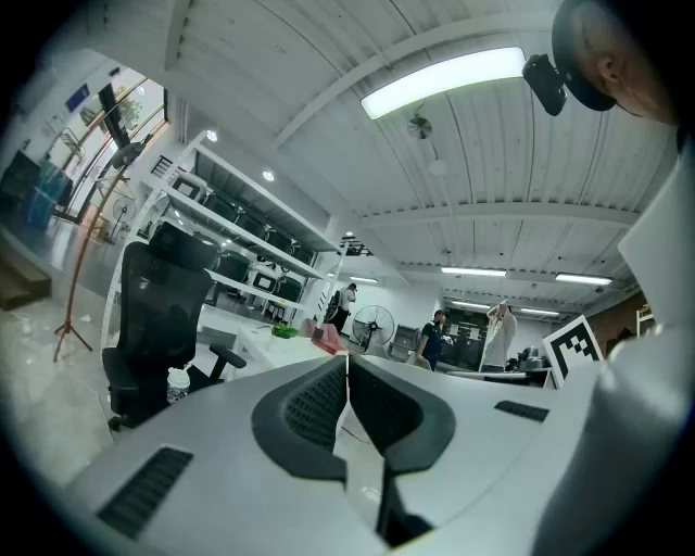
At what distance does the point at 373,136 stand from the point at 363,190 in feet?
3.112

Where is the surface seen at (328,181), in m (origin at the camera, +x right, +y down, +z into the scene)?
(-0.293, -1.494, 2.476)

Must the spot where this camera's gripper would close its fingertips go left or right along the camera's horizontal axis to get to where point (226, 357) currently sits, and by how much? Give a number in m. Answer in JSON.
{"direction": "left", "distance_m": 0.645}

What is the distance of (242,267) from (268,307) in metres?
3.549

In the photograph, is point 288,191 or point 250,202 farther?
point 288,191

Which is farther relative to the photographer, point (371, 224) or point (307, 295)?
point (371, 224)

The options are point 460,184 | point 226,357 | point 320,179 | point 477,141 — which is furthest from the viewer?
point 320,179

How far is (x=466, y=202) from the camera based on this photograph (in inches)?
74.77

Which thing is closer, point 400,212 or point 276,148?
point 276,148

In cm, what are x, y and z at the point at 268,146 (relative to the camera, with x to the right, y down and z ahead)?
(-104.6, -171.9, 176.9)

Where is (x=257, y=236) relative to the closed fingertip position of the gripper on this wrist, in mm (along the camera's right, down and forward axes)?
(-870, -416, 1362)

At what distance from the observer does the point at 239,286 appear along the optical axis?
1.264 meters

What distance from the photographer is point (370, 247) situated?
3.638 m

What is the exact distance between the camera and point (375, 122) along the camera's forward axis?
134.1cm

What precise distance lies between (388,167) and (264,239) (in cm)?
174.2

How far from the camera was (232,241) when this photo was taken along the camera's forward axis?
169.0 cm

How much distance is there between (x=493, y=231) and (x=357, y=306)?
4807mm

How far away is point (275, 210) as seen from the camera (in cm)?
162.7

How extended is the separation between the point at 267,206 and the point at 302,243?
0.566 m

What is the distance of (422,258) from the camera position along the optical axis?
154.06 inches

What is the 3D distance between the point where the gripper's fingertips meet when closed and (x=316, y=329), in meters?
1.445

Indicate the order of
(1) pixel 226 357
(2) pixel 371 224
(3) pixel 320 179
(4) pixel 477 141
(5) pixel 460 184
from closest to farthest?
(1) pixel 226 357 < (4) pixel 477 141 < (5) pixel 460 184 < (3) pixel 320 179 < (2) pixel 371 224

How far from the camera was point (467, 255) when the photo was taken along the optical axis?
3030 mm

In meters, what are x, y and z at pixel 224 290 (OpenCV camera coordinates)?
(-4.045, 0.570, 4.712)

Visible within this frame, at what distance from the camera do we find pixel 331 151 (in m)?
1.882

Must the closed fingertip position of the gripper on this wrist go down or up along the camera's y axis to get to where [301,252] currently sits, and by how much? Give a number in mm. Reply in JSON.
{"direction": "up", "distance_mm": 293}

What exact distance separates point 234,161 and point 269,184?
645 mm
